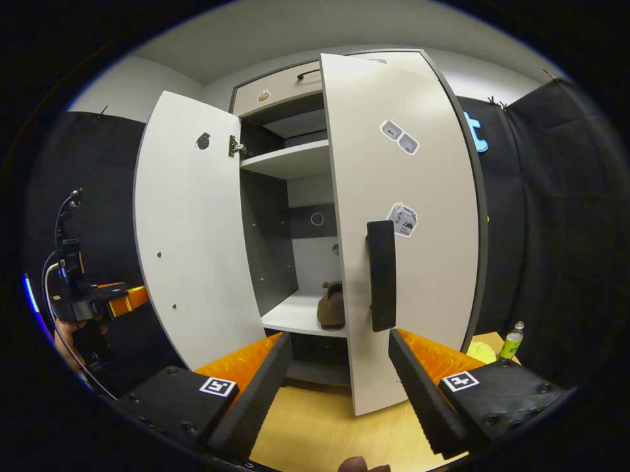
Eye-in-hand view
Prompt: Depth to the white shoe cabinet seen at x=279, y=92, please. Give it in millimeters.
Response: Close to 385 millimeters.

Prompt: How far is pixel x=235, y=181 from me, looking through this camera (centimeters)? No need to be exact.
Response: That's 45 centimeters.

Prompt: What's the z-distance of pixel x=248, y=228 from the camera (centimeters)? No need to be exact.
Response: Its depth is about 51 centimeters.

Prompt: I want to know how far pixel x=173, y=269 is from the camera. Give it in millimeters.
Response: It's 290 millimeters away.

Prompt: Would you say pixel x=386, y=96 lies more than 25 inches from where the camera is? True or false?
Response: False

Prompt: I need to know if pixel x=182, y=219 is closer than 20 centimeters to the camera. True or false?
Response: False

